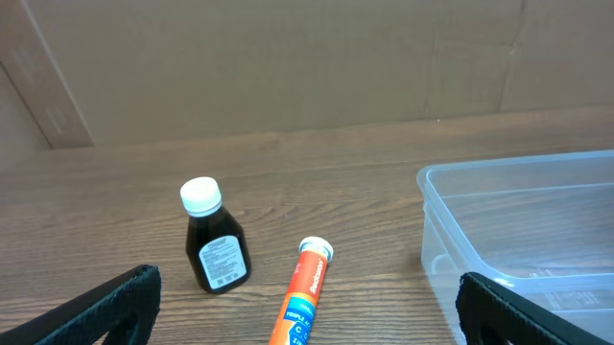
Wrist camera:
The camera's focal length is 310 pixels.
<question>Does nudging the white cap at column 201, row 195 on its right side, as the camera sees it, move it farther or closer, relative to the orange tube at column 297, row 312?</question>
<answer>Farther.</answer>
<question>With x counting up from the image's left edge, would assigning the white cap at column 201, row 195's x to the orange tube at column 297, row 312 by mistake give an x that is too small or too large?</question>
<answer>Too small.</answer>
<question>In pixel coordinates where y counts downward from the top row, which of the orange tube at column 297, row 312 or the white cap at column 201, row 195 has the smaller y value?</question>
<answer>The white cap.</answer>
<question>Looking from the bottom of the picture upward, is the dark bottle at column 216, row 244 seen later than the orange tube at column 297, row 312?</question>
<answer>Yes.</answer>
